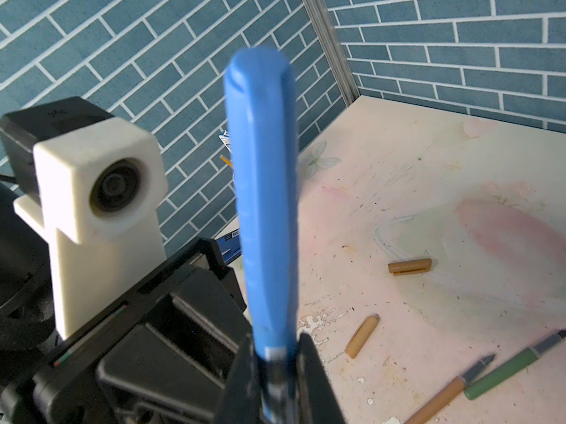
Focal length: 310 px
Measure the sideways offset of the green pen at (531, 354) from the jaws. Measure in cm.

Roughly 26.9 cm to the right.

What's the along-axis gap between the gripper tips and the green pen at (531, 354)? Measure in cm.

14.5 cm or so.

